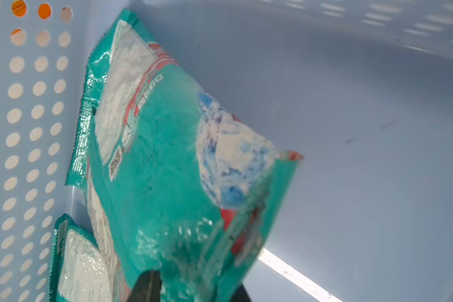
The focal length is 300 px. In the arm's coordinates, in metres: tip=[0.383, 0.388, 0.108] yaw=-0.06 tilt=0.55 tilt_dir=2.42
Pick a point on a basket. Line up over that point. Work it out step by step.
Basket: pixel (417, 47)
Spot straight below the gripper: (254, 191)
Offset right in the image: about 0.069 m
Offset up in the image: about 0.073 m
Image right, in the arm's axes = (cos(yaw), sin(yaw)) = (cos(-0.06), sin(-0.06)) = (0.998, -0.060)
Image up, in the arm's axes = (-sin(yaw), cos(yaw)) = (0.060, 0.998)
Move = offset right * image right + offset up * image up = 0.069 * (0.998, -0.060) + 0.073 * (0.060, 0.998) = (0.073, 0.069) m
New position = tip + move = (0.383, 0.388) + (0.073, 0.069) = (0.456, 0.457) m
Distance to move = sqrt(0.073^2 + 0.069^2) = 0.100 m
Already lined up (within 0.02 m)? 0.100 >= 0.02, so no
